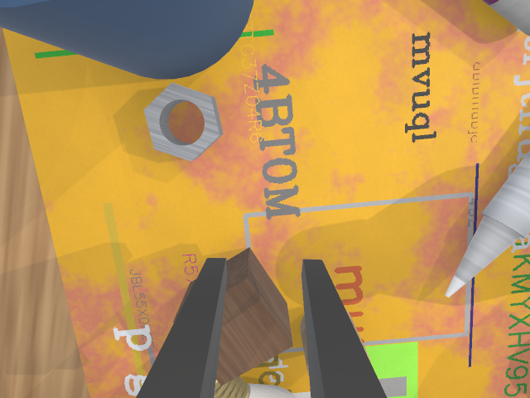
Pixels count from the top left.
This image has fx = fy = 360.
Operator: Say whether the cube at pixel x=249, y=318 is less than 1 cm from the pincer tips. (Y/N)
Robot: N
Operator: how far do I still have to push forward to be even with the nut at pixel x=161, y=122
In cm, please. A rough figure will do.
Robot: about 4 cm
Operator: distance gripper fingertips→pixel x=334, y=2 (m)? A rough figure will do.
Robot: about 0.10 m
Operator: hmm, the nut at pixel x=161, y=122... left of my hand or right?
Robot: left
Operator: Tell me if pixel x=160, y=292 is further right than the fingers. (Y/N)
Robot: N
